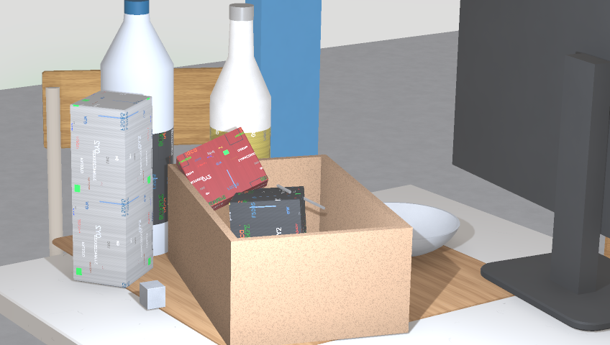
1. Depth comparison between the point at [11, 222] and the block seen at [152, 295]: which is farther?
That's the point at [11, 222].
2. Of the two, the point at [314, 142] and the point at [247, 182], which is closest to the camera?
That's the point at [247, 182].
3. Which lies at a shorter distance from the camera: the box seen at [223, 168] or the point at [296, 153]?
That's the box seen at [223, 168].
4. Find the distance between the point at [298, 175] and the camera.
The point at [298, 175] sits about 1.96m away.
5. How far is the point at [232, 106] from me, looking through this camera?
I'd say 1.94m.
